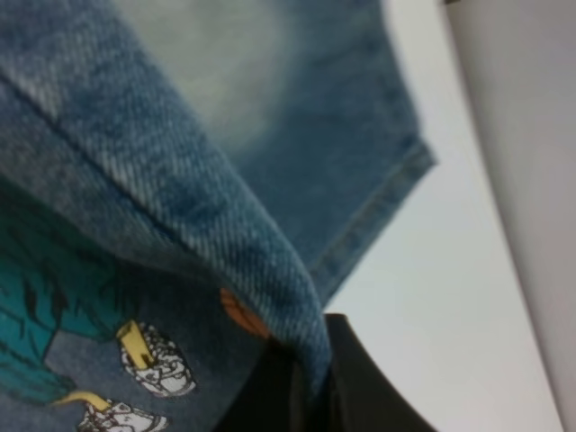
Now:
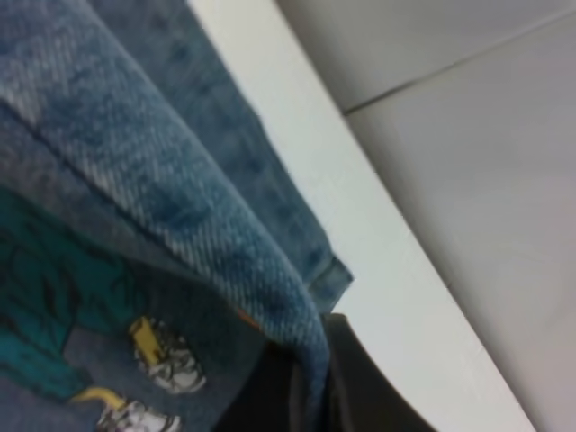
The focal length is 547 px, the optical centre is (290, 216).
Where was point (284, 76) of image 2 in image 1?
out of view
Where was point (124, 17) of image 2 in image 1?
out of view
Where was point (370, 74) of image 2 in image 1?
out of view
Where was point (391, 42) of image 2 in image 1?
out of view
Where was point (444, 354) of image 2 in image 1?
[469, 242]
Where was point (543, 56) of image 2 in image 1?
out of view
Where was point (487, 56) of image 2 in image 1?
out of view
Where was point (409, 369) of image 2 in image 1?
[440, 249]
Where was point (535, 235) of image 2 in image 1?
out of view
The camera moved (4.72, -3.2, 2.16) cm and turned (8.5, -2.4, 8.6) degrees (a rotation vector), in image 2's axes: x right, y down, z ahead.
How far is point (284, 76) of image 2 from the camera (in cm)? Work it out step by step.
Match in image 1: out of view, so can't triangulate
Depth ≈ 29.3 cm
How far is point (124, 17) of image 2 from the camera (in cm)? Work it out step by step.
Match in image 1: out of view, so can't triangulate
Depth ≈ 23.7 cm
